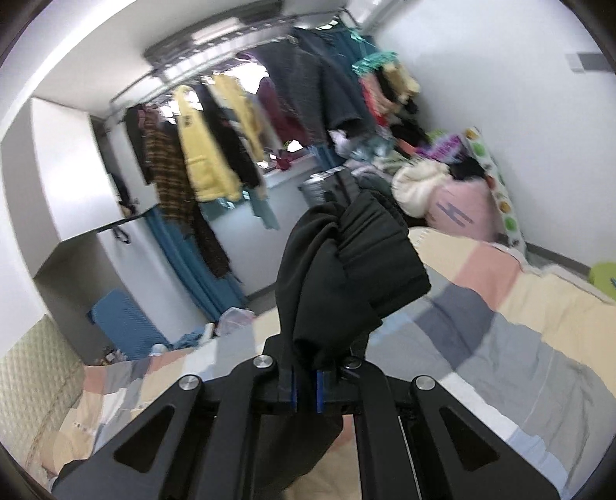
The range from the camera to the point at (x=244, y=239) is 220 centimetres.
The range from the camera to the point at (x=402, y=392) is 6 centimetres.
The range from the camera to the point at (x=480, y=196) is 115 centimetres.
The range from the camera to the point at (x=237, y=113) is 103 centimetres.
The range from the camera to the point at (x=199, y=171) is 103 centimetres.
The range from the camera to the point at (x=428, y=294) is 56 centimetres.
